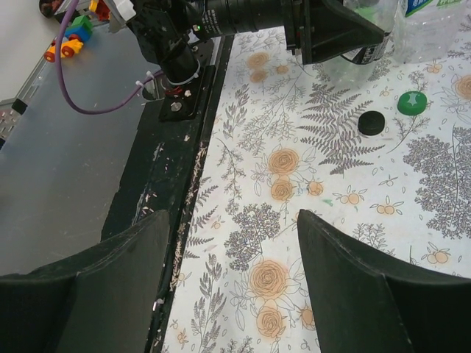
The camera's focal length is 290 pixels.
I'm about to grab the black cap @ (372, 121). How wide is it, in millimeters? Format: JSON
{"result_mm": 29}

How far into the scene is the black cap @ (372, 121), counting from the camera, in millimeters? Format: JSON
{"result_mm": 343}

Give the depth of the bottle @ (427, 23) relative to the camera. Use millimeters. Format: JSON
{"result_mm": 328}

